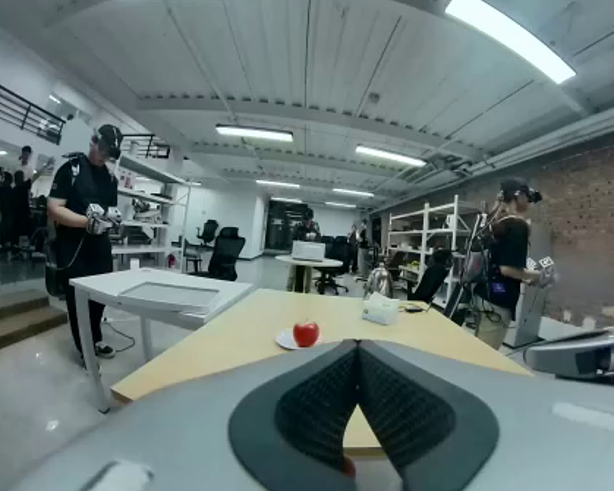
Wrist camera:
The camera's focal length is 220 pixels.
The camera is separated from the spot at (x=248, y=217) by 586 cm.
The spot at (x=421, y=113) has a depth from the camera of 235 cm.
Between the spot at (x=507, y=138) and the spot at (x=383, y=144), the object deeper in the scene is the spot at (x=383, y=144).
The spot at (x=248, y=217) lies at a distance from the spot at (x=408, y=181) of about 409 cm.
